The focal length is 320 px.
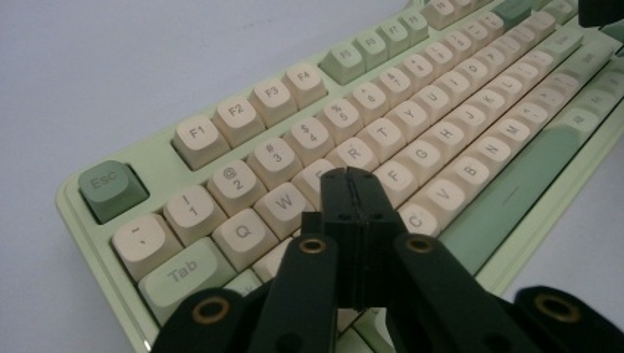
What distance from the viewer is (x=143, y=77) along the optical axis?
0.671 ft

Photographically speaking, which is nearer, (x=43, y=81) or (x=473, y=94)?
(x=473, y=94)

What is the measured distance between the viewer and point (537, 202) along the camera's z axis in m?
0.138

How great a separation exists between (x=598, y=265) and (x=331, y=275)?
155 millimetres

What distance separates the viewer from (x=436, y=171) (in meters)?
0.140

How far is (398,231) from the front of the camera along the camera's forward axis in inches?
2.96

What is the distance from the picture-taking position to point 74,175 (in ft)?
0.407

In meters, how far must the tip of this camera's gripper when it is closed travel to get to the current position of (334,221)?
0.039

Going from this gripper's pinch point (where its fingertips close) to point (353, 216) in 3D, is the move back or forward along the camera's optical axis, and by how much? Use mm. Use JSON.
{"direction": "back", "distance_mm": 38}

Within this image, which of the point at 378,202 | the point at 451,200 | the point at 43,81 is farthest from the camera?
the point at 43,81

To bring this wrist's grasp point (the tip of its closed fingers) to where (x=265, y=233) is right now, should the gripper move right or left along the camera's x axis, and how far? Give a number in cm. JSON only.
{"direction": "left", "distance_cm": 2.6}

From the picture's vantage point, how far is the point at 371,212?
7.7cm

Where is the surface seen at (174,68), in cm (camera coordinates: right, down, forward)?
(-9.2, -7.2, 21.1)

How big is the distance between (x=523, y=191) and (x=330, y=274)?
4.44 inches

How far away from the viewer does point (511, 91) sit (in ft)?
0.549

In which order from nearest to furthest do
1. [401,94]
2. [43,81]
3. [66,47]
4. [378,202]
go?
[378,202] → [401,94] → [43,81] → [66,47]

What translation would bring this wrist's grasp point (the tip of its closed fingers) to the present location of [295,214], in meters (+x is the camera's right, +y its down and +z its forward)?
(-0.016, 0.006, 0.006)

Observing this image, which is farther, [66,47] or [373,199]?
[66,47]

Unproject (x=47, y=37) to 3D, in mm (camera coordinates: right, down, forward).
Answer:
(-186, -98, 223)

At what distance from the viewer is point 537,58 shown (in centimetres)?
18.6

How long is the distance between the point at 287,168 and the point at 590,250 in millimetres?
148

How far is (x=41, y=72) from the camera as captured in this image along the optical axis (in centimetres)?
20.2

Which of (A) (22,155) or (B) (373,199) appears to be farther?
(A) (22,155)

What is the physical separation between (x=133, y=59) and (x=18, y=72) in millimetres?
68

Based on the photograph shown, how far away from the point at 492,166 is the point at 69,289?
18.6cm

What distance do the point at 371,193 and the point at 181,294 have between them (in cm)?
6.8

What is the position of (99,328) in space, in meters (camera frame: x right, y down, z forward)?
(-0.082, 0.059, 0.122)
